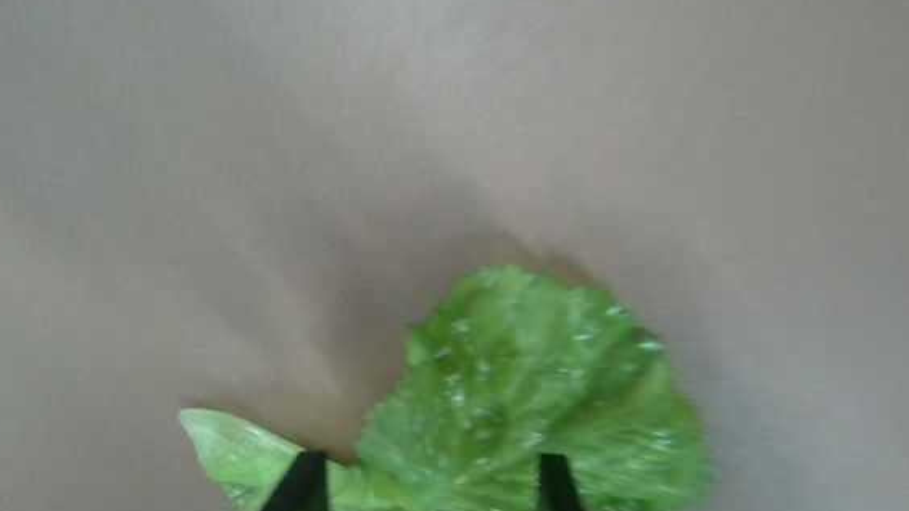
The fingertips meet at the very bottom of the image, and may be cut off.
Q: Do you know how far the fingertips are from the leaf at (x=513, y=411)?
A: The gap is 1.8 inches.
